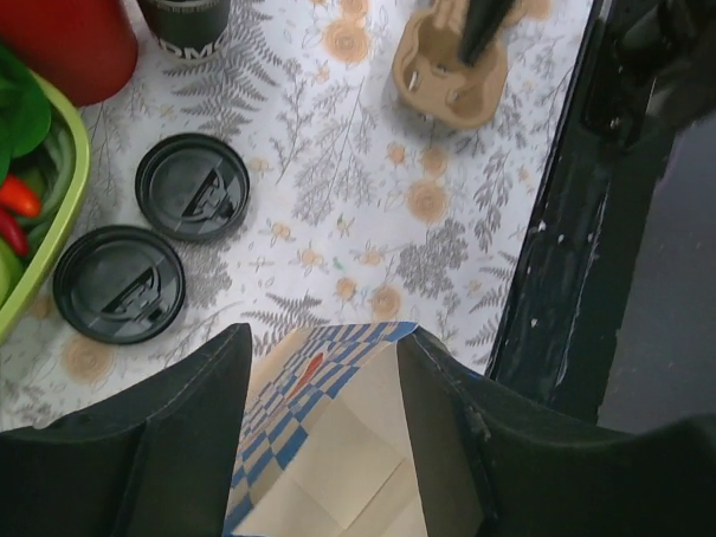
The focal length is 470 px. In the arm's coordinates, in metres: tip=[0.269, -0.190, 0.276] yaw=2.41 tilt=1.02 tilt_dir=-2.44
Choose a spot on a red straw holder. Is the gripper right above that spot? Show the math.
Red straw holder: at (59, 40)
Spot straight below the gripper: (264, 340)
Error right in the image ≈ -0.147 m
Error up in the image ≈ 0.196 m
Image right, in the arm's axes = (cos(yaw), sin(yaw)) = (cos(2.41), sin(2.41)) = (-0.744, 0.668)
Image up, in the arm's axes = (-sin(yaw), cos(yaw)) = (-0.668, -0.744)
Move = error right × image right + error up × image up = -0.147 × (-0.744, 0.668) + 0.196 × (-0.668, -0.744) = (-0.022, -0.244) m
Goal = tip + move = (0.269, -0.190) + (-0.022, -0.244) = (0.247, -0.434) m
Length of the move = √((-0.022)² + (-0.244)²) = 0.245 m
Lined up (within 0.02 m)? 0.245 ≥ 0.02, so no
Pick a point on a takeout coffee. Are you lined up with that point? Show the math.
Takeout coffee: at (184, 26)
Spot straight below the gripper: (264, 340)
Error right in the image ≈ -0.071 m
Error up in the image ≈ 0.232 m
Image right, in the arm's axes = (cos(yaw), sin(yaw)) = (cos(2.41), sin(2.41)) = (-0.744, 0.668)
Image up, in the arm's axes = (-sin(yaw), cos(yaw)) = (-0.668, -0.744)
Move = error right × image right + error up × image up = -0.071 × (-0.744, 0.668) + 0.232 × (-0.668, -0.744) = (-0.102, -0.220) m
Goal = tip + move = (0.269, -0.190) + (-0.102, -0.220) = (0.167, -0.410) m
Length of the move = √((-0.102)² + (-0.220)²) = 0.242 m
Lined up (within 0.02 m)? 0.242 ≥ 0.02, so no
